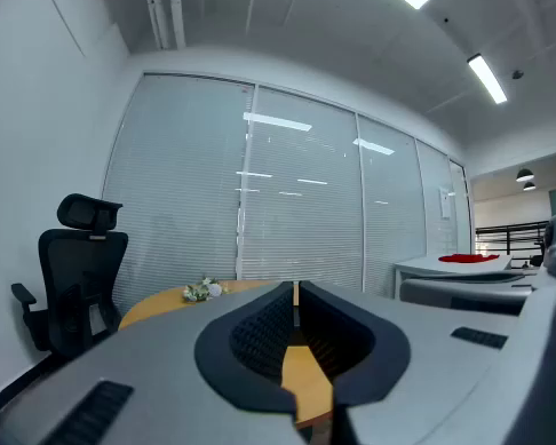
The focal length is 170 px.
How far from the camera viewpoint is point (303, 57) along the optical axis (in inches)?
54.42

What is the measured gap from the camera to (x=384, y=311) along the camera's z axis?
6.5 centimetres

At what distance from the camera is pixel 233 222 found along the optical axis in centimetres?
117.1

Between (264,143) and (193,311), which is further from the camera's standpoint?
(264,143)

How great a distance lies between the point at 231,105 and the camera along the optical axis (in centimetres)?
118.4

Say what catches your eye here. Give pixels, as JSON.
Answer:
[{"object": "tabletop", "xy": [304, 374]}]

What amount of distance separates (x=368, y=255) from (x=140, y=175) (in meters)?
1.924

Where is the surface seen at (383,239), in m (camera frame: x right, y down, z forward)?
(1.013, 0.187, 1.496)

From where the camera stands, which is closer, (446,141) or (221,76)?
(221,76)

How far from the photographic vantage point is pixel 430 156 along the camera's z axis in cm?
189.0

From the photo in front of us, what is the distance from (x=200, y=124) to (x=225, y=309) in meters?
1.413

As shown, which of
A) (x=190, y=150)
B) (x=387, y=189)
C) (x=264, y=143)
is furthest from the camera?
(x=387, y=189)

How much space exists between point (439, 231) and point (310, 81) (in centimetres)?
255.9

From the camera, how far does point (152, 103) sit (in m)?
1.021

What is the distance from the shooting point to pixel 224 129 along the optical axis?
1171 mm

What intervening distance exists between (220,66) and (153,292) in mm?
1862

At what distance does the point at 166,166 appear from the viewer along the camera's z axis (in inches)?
41.79

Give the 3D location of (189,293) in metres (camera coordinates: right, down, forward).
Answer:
(-0.379, 0.308, 0.694)
